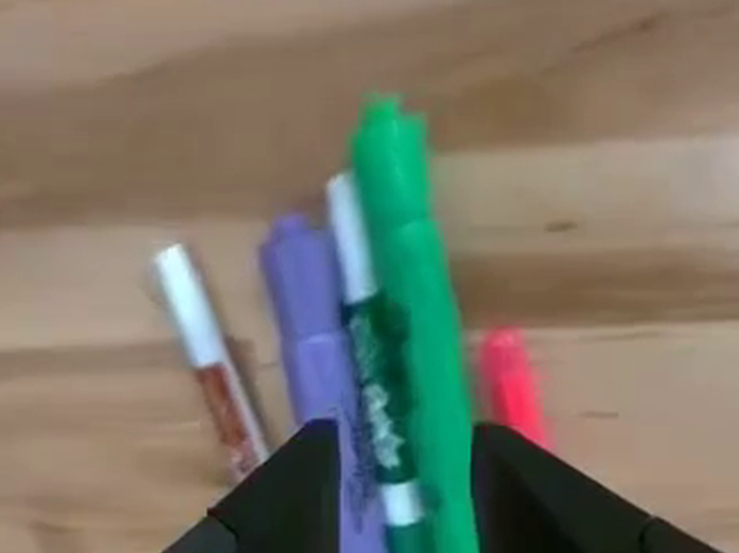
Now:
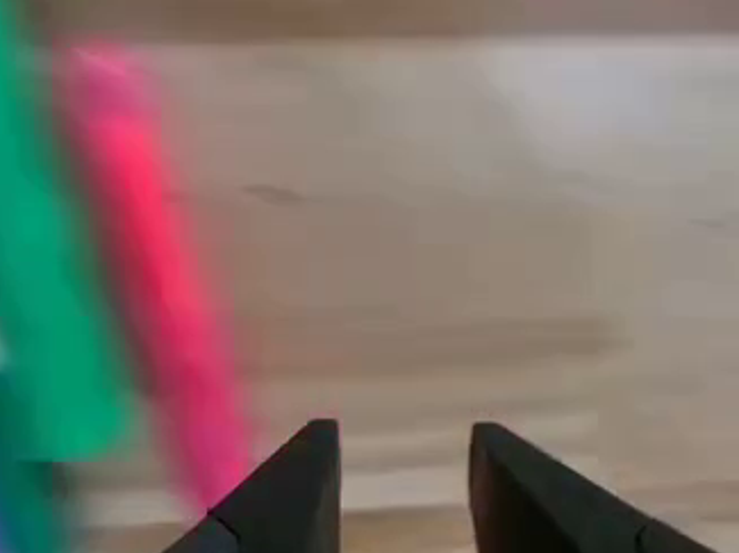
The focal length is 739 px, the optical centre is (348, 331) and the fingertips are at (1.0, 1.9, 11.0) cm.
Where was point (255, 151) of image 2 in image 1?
[597, 389]
